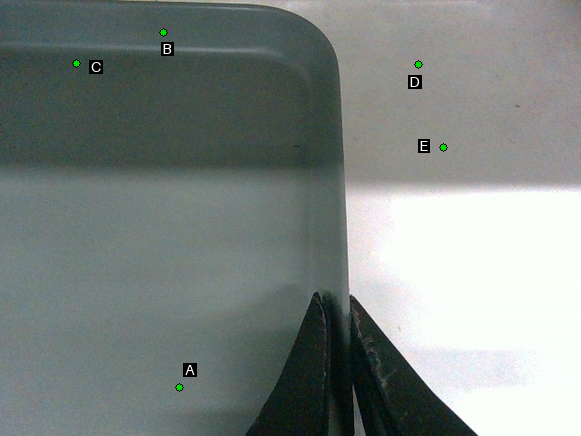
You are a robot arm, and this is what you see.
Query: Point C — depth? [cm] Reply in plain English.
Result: Maybe 15.7 centimetres.
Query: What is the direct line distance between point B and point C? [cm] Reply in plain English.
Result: About 4.0 centimetres, straight-line.
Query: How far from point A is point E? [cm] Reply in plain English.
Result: I'd say 20.8 centimetres.
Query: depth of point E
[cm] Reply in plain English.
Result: Its depth is about 23.3 centimetres.
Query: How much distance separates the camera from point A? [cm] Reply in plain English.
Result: The camera is 9.5 centimetres from point A.
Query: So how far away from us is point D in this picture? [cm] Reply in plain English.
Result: Maybe 27.2 centimetres.
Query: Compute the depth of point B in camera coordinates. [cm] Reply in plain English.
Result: Around 15.7 centimetres.
